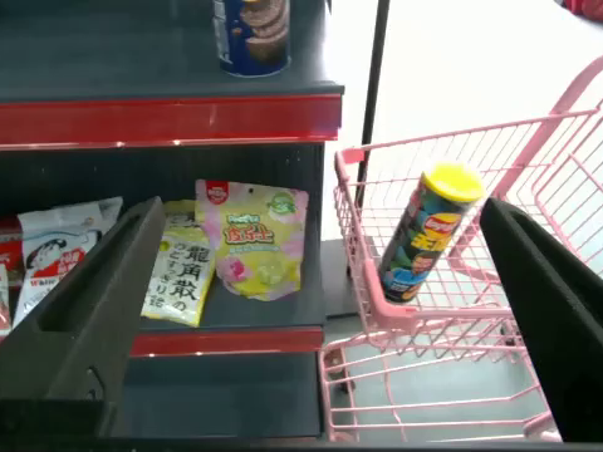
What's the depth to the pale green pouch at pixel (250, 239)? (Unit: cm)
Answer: Roughly 63 centimeters from the viewpoint.
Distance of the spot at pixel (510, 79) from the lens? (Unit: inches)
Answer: The spot at pixel (510, 79) sits about 96 inches away.
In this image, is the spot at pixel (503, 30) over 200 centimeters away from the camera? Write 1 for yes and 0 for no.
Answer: 1
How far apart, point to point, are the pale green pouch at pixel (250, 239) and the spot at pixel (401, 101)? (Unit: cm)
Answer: That's roughly 189 centimeters.
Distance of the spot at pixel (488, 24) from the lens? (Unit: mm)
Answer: It's roughly 2835 millimeters from the lens.
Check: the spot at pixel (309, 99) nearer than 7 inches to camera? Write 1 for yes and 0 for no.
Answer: 0
